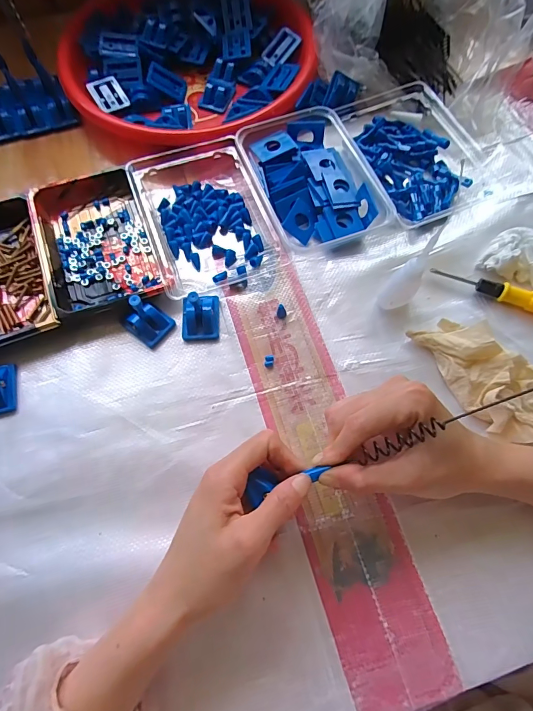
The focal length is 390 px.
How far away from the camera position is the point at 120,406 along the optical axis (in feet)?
1.102

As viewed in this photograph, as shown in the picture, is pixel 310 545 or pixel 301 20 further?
pixel 301 20

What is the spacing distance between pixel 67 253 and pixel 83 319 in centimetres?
8.5

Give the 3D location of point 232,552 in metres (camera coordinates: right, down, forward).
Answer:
(-0.019, 0.114, 0.225)

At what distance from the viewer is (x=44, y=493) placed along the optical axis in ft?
1.021

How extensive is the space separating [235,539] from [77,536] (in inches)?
5.90

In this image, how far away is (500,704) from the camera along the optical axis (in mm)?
342

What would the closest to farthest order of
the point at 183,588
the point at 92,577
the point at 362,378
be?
the point at 183,588 → the point at 92,577 → the point at 362,378

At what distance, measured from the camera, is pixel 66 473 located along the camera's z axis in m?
0.315

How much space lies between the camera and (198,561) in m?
0.228

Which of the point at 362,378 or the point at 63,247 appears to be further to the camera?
the point at 63,247

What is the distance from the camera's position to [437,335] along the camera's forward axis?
34.4 cm

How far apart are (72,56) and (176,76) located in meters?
0.124

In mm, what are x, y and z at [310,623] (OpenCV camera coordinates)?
(32, 193, 280)

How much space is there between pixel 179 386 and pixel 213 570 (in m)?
0.161

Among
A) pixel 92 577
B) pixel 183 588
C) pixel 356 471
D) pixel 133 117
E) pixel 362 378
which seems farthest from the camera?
pixel 133 117

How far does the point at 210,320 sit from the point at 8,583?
252mm

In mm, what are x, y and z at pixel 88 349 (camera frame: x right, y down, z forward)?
(-165, -5, 360)

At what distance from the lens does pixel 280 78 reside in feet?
1.532

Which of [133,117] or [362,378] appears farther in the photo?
[133,117]

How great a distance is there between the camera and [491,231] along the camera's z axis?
40.0 cm

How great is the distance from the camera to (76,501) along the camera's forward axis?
309 mm

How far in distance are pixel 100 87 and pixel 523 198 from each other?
49.8 cm
